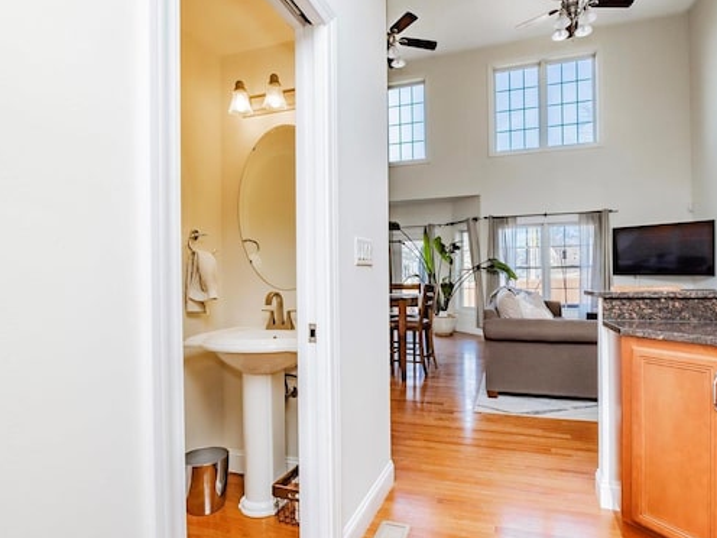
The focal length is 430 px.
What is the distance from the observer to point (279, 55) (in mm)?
2398

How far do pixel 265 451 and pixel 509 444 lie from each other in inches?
64.3

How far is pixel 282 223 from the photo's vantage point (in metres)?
2.43

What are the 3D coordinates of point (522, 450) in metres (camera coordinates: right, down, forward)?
(1.04, 1.15, 2.69)

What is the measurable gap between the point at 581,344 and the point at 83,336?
12.7 feet

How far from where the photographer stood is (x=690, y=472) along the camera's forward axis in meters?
1.51

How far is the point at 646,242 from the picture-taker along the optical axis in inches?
253

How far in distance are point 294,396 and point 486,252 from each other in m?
6.00

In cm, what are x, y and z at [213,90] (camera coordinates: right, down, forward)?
(-81, -100, 245)

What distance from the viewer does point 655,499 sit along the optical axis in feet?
5.37

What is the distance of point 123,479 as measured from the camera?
0.73 m

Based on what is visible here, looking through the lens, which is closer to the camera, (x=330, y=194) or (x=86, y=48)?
(x=86, y=48)

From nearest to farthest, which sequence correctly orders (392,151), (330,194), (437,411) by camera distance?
(330,194) → (437,411) → (392,151)

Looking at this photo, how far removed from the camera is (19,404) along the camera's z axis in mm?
592

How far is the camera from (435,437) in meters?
2.94

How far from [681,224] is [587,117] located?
2.30m

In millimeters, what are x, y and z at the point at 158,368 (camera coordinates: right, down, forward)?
(-359, 178, 776)

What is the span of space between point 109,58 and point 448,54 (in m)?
8.10

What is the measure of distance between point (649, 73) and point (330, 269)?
758cm

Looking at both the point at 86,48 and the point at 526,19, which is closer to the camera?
the point at 86,48

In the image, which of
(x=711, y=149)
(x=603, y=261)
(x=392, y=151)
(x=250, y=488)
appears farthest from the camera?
(x=392, y=151)

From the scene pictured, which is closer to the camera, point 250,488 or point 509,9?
point 250,488

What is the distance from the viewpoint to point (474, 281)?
8038mm
